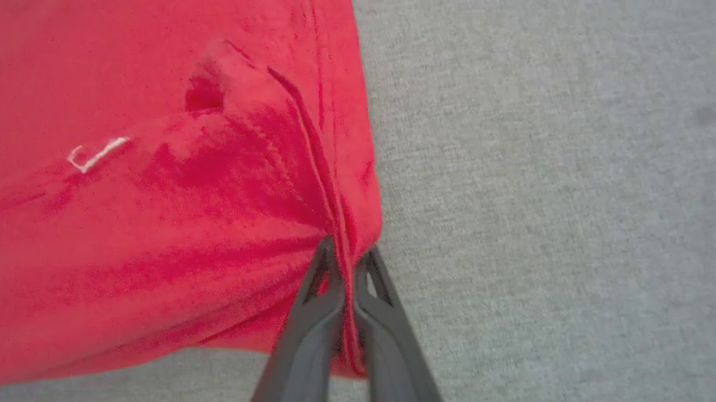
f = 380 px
- is the camera less than 22 cm away from the spot at pixel (435, 302)
(yes/no)
= yes
- I want to know how far the spot at pixel (335, 145) is from the camera. Report lengths in cm. Just the number.
= 13.8
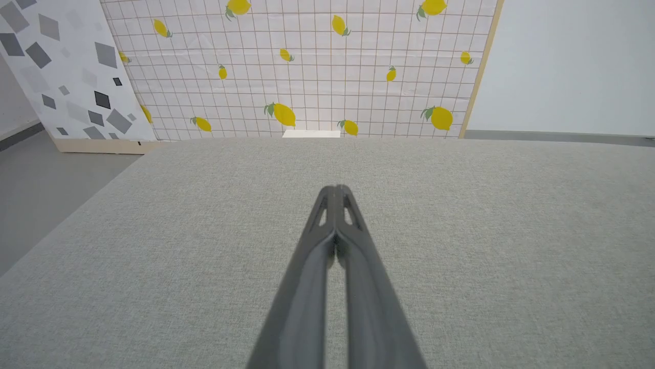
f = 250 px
- is the camera less than 200 cm away from the spot at pixel (489, 109)
(yes/no)
= yes
- I want to know how far the spot at pixel (386, 110) is from the camera. Report lengths in cm. Just the number.
= 90.7
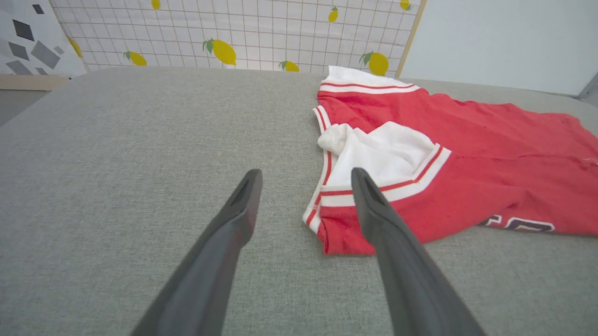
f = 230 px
- is the camera less than 10 cm away from the spot at pixel (403, 230)
(yes/no)
= yes
- I want to know how far the spot at pixel (250, 117) is from the camera. Report lengths in cm. Just the number.
= 27.4
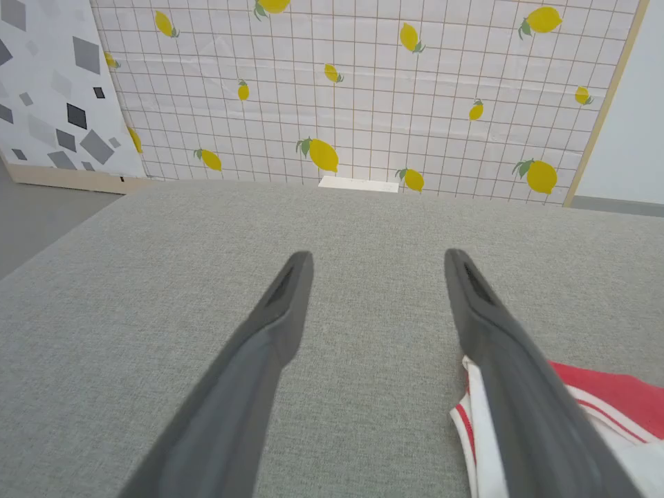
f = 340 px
- is the camera less than 70 cm away from the spot at pixel (208, 80)
(yes/no)
= no
- I want to know how far the spot at pixel (496, 164) is from the camera. Report lengths in cm. Just the number.
= 82.5
